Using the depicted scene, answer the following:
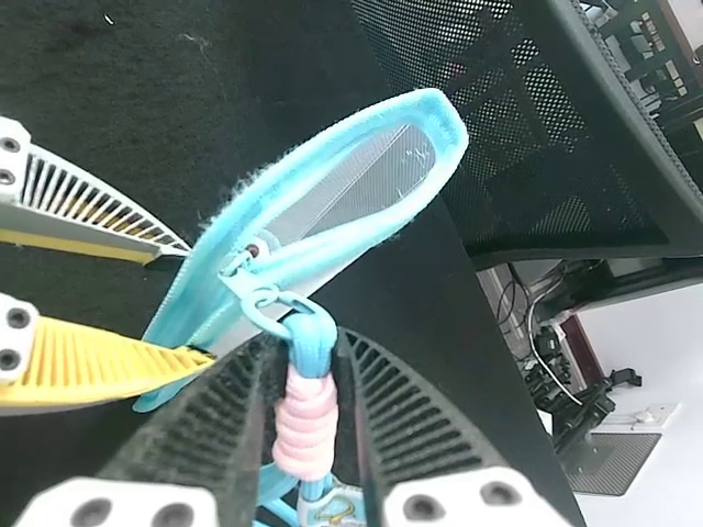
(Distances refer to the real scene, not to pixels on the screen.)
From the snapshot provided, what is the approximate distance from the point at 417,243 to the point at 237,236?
324 mm

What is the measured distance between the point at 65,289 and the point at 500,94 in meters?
0.397

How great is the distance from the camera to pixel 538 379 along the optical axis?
1319 millimetres

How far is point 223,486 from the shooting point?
0.080m

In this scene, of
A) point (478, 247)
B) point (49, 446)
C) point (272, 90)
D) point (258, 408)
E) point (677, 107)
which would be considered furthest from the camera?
point (677, 107)

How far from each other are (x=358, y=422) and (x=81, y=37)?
36.1 centimetres

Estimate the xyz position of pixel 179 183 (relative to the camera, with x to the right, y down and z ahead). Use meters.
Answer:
(-0.118, -0.053, 0.353)

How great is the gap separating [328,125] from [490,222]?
21.4 centimetres

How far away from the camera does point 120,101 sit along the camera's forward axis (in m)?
0.348

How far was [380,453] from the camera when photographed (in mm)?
90

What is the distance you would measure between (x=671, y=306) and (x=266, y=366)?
1380mm

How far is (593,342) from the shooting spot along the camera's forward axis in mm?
1401

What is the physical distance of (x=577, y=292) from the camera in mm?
1353

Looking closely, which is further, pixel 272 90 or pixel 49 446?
pixel 272 90

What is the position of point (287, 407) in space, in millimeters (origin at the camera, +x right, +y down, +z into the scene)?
(-14, 37, 123)

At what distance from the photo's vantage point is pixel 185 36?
39.4cm

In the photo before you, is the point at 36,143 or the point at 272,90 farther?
the point at 272,90

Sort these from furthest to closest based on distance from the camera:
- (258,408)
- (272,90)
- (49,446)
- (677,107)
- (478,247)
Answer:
1. (677,107)
2. (478,247)
3. (272,90)
4. (49,446)
5. (258,408)

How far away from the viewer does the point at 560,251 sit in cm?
49.3

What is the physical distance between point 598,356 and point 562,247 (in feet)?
3.518

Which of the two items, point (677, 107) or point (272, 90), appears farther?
point (677, 107)

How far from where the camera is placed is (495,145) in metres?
0.499

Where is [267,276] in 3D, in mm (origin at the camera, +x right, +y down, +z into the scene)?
(-24, 5, 153)
